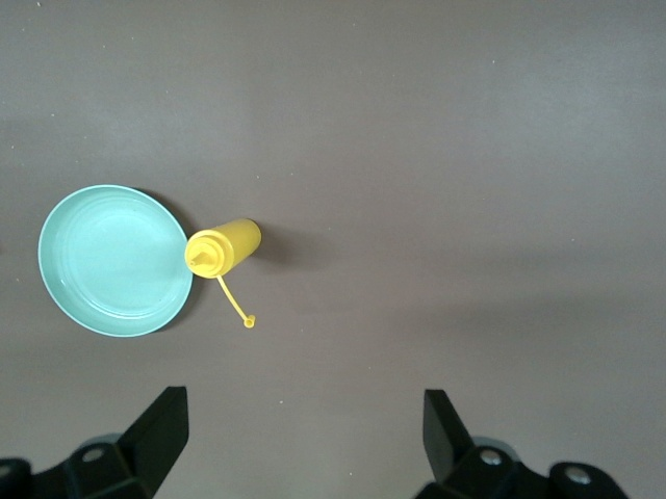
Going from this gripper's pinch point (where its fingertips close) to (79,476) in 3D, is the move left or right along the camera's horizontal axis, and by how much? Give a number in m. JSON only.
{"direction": "left", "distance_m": 0.052}

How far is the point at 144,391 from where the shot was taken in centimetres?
57.0

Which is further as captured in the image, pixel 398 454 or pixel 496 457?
pixel 398 454

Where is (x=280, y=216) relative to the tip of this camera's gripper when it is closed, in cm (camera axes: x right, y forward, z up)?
(-6.0, 35.2, 10.4)

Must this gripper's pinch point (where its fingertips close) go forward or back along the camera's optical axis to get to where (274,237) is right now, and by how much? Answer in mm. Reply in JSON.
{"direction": "forward", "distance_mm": 357}

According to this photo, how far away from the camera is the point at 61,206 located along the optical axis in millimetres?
497

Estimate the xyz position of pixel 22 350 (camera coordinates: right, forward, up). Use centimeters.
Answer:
(-44.2, 56.3, -14.1)

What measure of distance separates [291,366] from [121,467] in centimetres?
46.2

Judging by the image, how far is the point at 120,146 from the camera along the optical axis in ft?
1.659

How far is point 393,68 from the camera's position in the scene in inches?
18.88

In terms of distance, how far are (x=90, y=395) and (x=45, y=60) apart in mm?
449

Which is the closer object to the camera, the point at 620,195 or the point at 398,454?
the point at 620,195

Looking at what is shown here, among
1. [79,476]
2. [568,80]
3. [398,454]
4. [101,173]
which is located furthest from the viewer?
[398,454]

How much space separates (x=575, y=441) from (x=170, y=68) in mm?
738

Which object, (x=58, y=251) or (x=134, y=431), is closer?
(x=134, y=431)

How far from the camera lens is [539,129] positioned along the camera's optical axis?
0.488 metres

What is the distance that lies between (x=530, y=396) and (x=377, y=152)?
1.298 ft

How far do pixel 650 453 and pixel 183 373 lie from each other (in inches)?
26.34

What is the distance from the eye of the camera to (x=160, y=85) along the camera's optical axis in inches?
19.30

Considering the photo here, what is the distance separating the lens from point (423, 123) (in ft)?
1.609

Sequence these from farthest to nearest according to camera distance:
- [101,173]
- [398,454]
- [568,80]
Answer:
[398,454], [101,173], [568,80]

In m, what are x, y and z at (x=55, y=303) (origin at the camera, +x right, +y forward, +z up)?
(-0.385, 0.548, -0.071)

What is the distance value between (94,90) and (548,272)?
24.41 inches

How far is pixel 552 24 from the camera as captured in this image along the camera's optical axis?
466 mm

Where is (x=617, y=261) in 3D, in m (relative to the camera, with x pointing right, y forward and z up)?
(0.364, 0.515, -0.013)

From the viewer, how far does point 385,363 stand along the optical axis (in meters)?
0.551

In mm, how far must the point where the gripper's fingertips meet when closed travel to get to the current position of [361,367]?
405
